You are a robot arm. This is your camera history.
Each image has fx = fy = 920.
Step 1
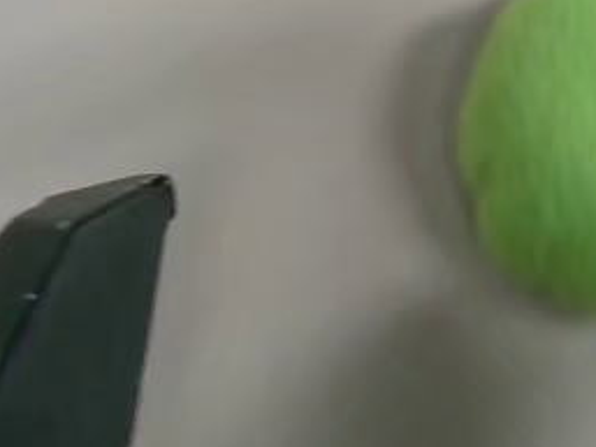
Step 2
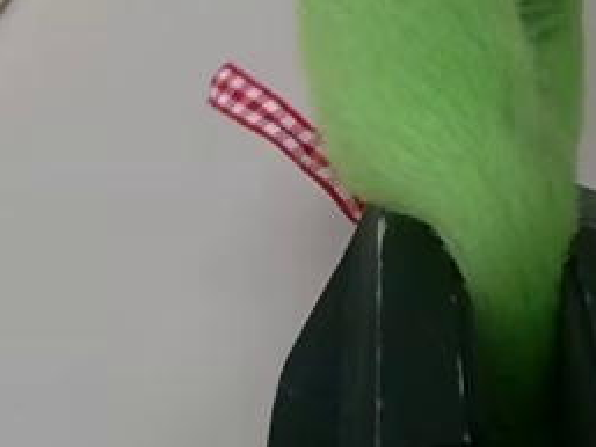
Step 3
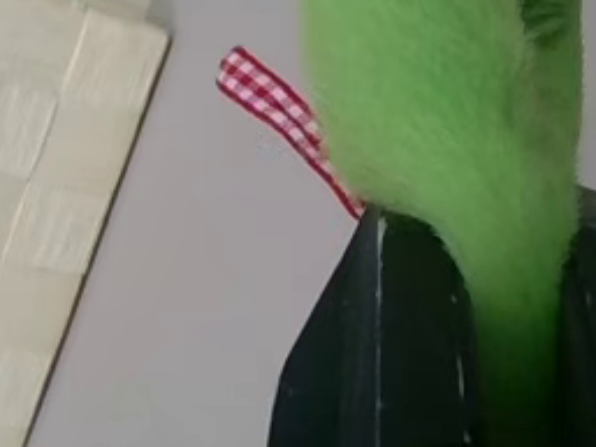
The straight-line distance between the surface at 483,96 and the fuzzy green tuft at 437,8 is 0.3 inches.
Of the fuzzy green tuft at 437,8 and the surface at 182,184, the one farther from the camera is the surface at 182,184.
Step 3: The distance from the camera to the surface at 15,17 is 12.8 inches.
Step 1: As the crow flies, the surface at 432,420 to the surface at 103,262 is 2.4 inches.
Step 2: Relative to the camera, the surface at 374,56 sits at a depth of 2.9 inches.
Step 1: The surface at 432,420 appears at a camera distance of 5.0 inches.
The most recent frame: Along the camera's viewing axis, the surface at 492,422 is 2.8 inches out.
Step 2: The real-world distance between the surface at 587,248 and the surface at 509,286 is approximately 0.3 inches.
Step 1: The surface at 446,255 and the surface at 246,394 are 1.5 inches apart.
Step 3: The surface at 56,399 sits 14.8 inches from the camera.
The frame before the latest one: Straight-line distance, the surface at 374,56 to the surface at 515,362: 1.1 inches.
